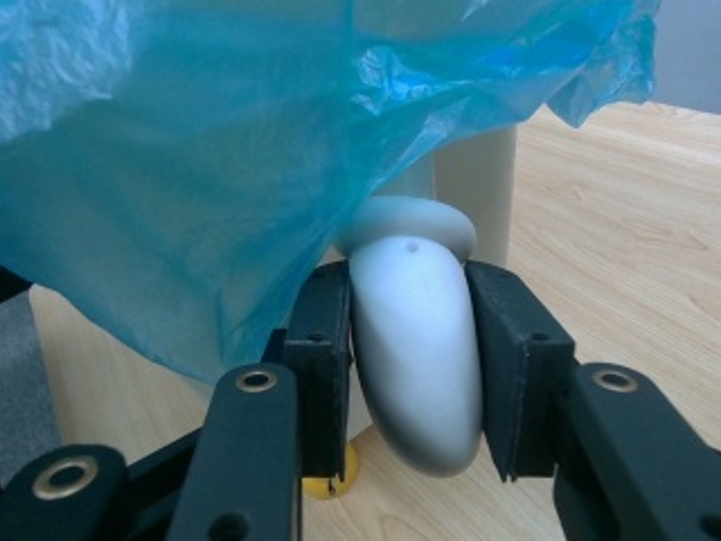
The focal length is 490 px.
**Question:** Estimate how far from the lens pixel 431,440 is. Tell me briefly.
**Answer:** Looks like 7.6 centimeters.

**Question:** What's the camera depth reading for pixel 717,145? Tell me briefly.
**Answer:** Looks like 41.6 centimeters.

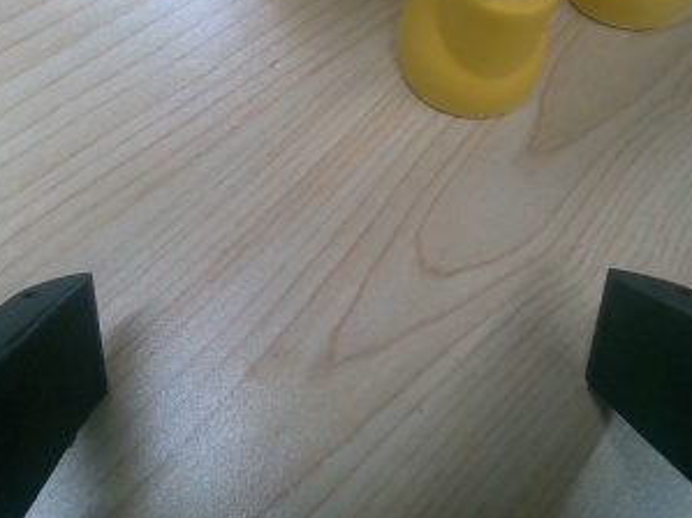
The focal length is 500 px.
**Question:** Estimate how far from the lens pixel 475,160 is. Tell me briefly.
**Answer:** Looks like 12.4 centimeters.

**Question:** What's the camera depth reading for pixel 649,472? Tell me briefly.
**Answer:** Looks like 9.7 centimeters.

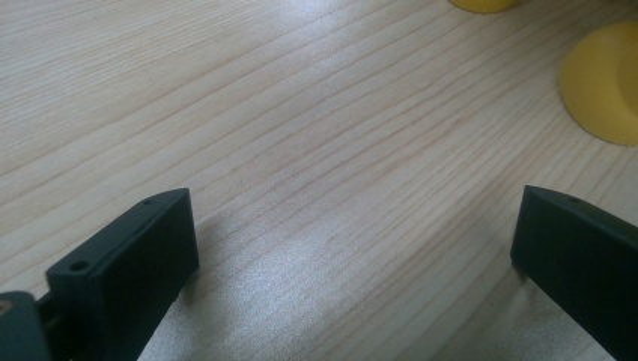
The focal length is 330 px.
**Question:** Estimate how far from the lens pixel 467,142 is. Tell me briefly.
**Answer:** Looks like 11.4 centimeters.

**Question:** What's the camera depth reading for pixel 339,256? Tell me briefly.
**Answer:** Looks like 9.8 centimeters.

